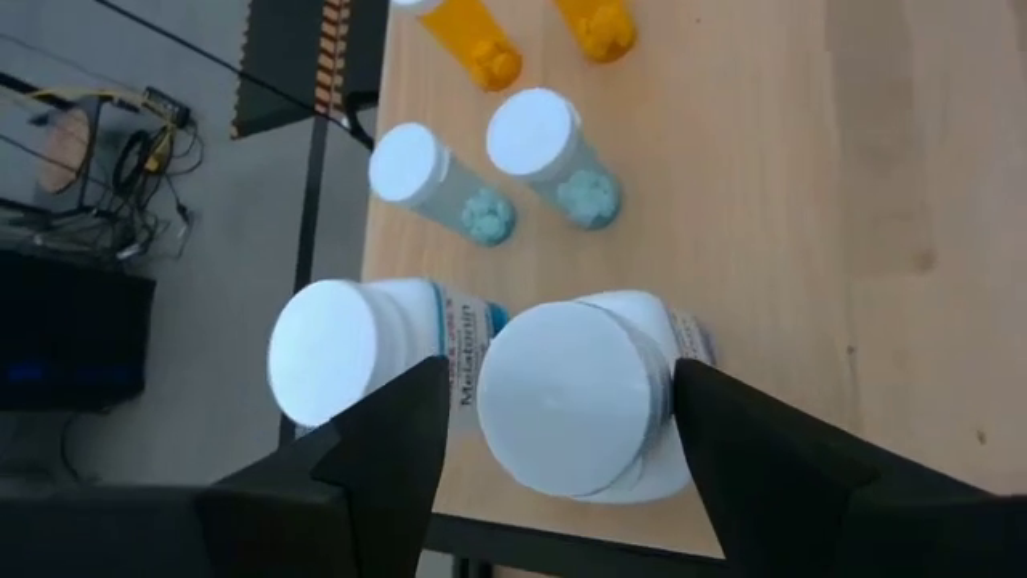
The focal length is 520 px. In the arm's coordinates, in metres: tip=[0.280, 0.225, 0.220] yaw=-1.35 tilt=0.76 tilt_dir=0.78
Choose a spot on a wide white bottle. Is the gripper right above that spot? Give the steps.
Wide white bottle: pixel (570, 394)
Spot straight below the gripper: (565, 384)
Gap right in the picture ≈ 0.003 m
Gap up in the picture ≈ -0.003 m
Picture right, in the arm's axes = (cos(yaw), sin(yaw)) = (cos(-1.35), sin(-1.35)) = (0.219, -0.976)
Picture up, in the arm's axes = (-sin(yaw), cos(yaw)) = (0.976, 0.219)
Move = gap right * picture right + gap up * picture up = 0.003 * (0.219, -0.976) + (-0.003) * (0.976, 0.219) = (-0.002, -0.004) m
Goal = tip + move = (0.280, 0.225) + (-0.002, -0.004) = (0.278, 0.221) m
Length of the move = sqrt((-0.002)^2 + (-0.004)^2) = 0.004 m
Lined up (within 0.02 m)? 0.004 < 0.02, so yes
